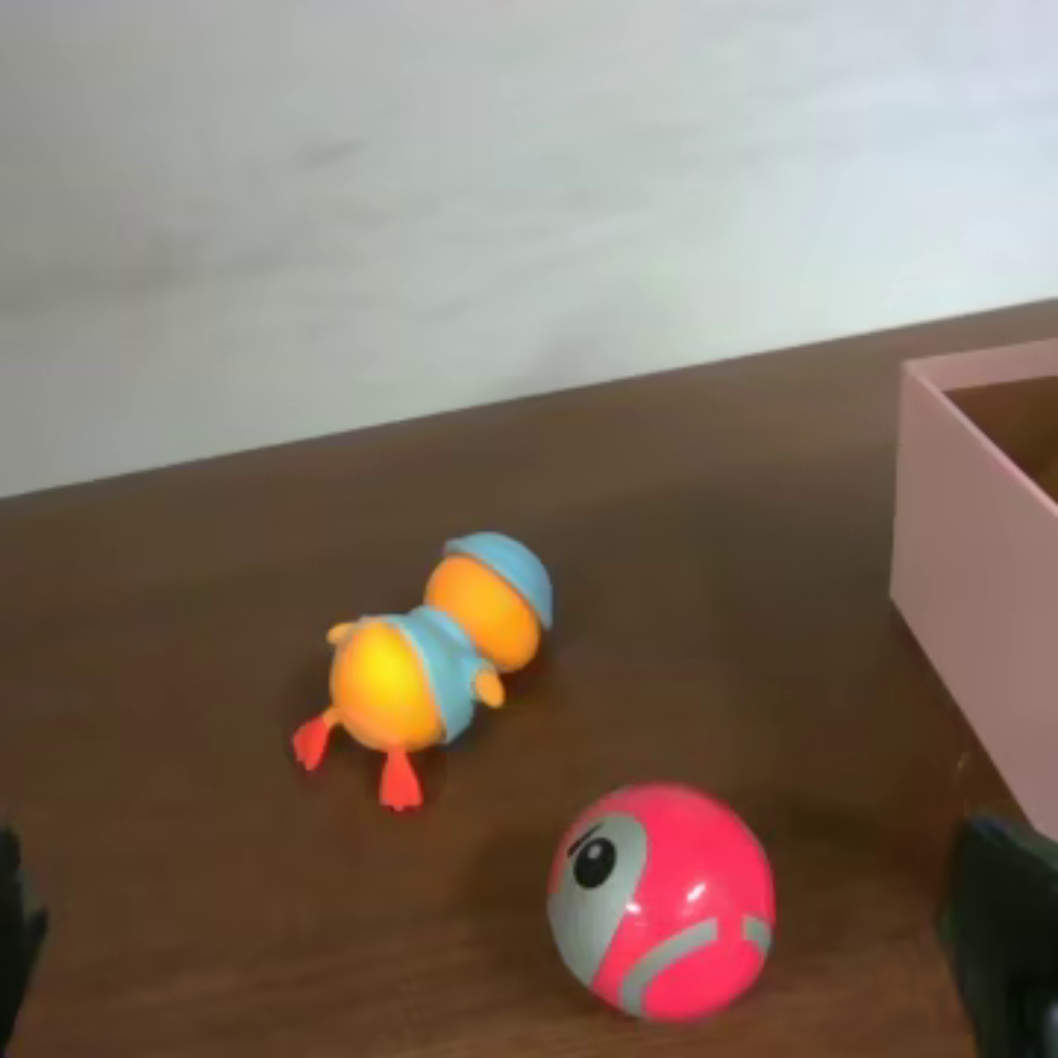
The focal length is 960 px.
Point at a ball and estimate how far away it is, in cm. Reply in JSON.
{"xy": [659, 894], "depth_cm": 22.5}
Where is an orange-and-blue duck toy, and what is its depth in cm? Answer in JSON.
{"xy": [418, 662], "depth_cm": 33.5}
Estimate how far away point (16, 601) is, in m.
0.512
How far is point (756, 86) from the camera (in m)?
0.548
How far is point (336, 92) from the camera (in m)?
0.533
